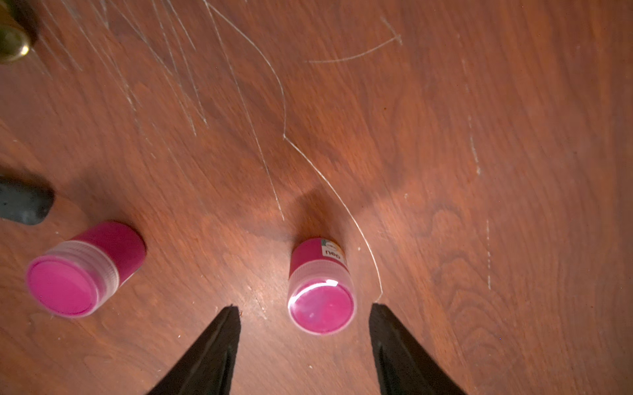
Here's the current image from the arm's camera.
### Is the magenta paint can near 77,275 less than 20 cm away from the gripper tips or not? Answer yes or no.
yes

